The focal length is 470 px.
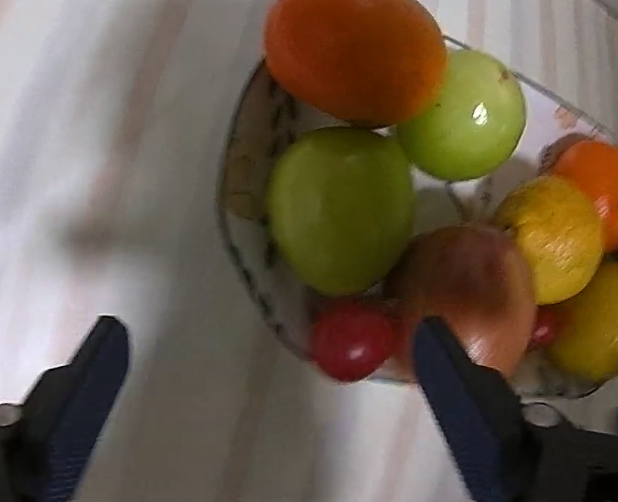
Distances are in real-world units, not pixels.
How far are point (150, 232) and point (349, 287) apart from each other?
8.3 centimetres

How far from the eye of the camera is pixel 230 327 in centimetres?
19.0

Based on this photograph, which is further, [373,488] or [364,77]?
[373,488]

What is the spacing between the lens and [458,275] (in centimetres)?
15.1

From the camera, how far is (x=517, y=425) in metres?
0.08

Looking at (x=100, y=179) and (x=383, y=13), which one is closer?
(x=383, y=13)

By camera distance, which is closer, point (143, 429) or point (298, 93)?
point (298, 93)

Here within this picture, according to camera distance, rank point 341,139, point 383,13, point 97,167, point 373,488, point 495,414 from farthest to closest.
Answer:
point 373,488
point 97,167
point 341,139
point 383,13
point 495,414

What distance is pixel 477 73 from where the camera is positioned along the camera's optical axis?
6.17 inches

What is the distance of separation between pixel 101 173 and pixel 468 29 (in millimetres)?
214

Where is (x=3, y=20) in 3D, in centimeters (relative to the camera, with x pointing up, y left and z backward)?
(10.2, 13.8, -15.7)

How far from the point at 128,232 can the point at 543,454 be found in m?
0.16

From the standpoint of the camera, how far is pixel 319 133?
0.500 feet

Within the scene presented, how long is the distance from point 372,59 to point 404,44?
0.01 meters

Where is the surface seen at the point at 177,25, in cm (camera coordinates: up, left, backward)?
(10.1, 5.8, -18.5)

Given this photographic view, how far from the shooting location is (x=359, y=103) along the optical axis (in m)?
0.14

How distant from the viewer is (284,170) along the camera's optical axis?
0.15 metres

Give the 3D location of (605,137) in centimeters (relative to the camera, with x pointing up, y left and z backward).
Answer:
(6.3, -18.3, -23.6)

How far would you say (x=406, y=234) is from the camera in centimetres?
16.3

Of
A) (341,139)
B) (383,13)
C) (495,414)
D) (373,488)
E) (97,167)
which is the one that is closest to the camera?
(495,414)

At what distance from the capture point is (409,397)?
0.710ft

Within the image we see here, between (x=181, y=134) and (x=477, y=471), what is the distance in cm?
16.4
